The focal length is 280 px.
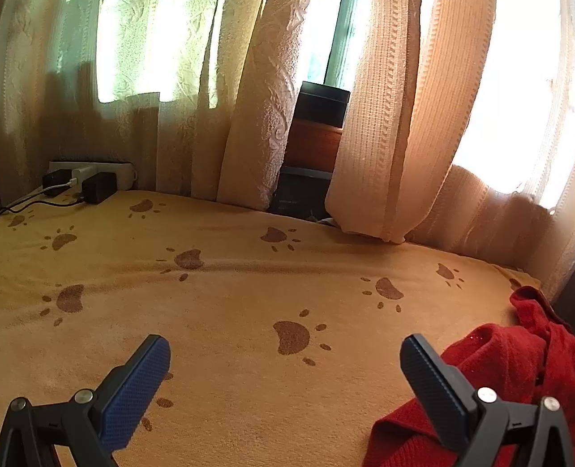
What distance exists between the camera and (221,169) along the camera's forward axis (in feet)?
1.38

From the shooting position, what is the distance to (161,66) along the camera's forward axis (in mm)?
347

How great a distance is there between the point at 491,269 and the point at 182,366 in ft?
1.89

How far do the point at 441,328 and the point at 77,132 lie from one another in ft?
2.35

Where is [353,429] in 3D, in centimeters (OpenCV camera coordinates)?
(5.5, 16.0, 18.1)

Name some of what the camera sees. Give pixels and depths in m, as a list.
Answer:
- yellow blanket (244, 399): 0.193 m

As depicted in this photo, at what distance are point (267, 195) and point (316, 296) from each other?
0.20 m

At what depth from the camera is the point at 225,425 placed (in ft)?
0.56

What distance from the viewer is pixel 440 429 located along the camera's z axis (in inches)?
2.42

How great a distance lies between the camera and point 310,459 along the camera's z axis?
15.4 centimetres

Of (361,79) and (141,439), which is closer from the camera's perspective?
(141,439)

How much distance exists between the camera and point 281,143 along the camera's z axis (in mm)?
391

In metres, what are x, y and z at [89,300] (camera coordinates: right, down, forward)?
(-0.217, 0.068, 0.239)

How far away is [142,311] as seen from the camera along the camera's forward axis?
0.25 metres

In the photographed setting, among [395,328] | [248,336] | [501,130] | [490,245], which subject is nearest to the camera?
[248,336]

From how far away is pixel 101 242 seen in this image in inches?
12.79

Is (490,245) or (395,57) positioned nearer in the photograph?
(395,57)

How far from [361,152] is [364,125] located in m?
0.04
